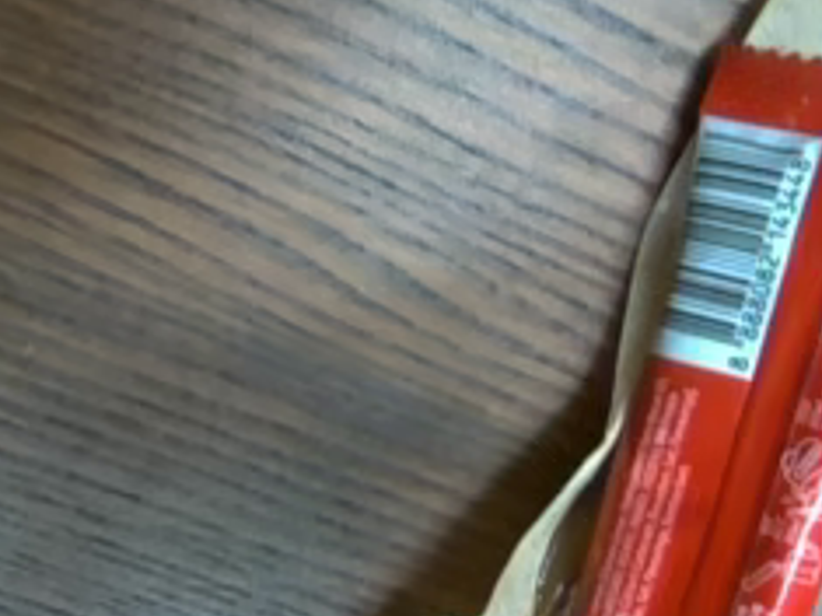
the barcode measured length (millimeters): 32
gripper opening for the barcode (millimeters): 13
